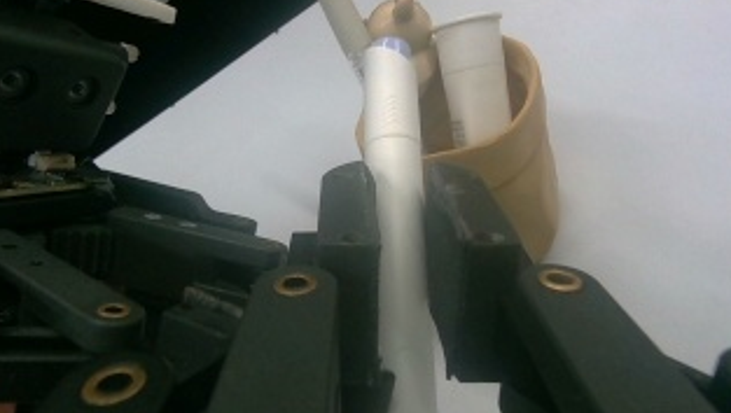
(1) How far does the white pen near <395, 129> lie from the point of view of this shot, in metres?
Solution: 0.097
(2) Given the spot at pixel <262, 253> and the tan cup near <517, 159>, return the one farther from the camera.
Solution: tan cup near <517, 159>
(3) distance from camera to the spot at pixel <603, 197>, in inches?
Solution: 8.9
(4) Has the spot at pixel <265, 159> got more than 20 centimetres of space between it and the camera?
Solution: yes
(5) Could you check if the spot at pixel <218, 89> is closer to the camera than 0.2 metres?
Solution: no
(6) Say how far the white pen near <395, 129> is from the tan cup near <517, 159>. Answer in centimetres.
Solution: 8.3
